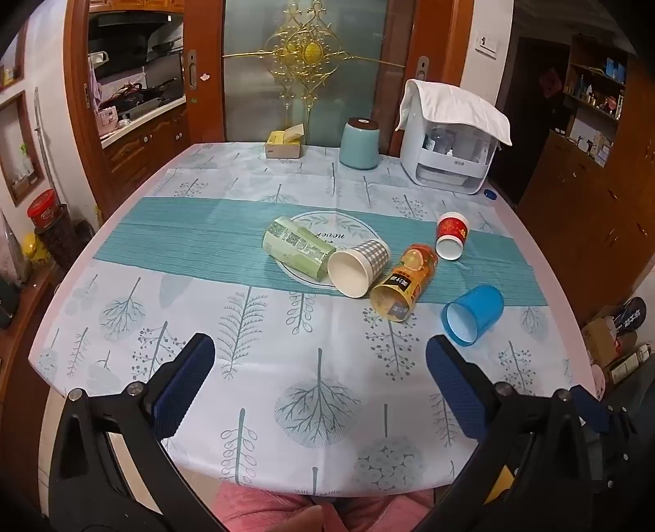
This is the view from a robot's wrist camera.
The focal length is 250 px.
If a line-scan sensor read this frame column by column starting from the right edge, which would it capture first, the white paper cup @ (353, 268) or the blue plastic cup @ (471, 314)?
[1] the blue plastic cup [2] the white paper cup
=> 1
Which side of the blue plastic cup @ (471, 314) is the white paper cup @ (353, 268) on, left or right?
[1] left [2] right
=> 1
